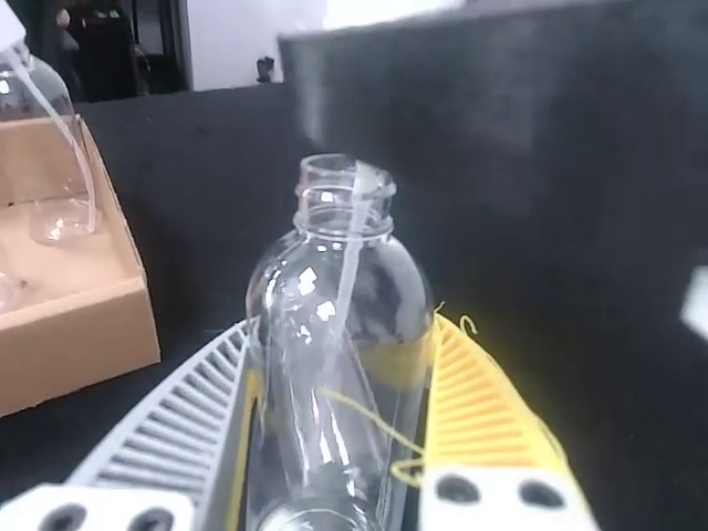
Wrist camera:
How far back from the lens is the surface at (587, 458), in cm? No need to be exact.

I'd estimate 24 centimeters.

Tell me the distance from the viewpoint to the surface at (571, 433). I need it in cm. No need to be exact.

About 25 centimeters from the camera.

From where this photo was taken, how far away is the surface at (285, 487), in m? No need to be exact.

Close to 0.11 meters.

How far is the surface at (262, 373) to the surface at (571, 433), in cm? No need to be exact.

It's about 20 centimeters.

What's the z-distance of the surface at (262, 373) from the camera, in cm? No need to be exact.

I'd say 11 centimeters.

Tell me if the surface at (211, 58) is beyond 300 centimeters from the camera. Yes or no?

No

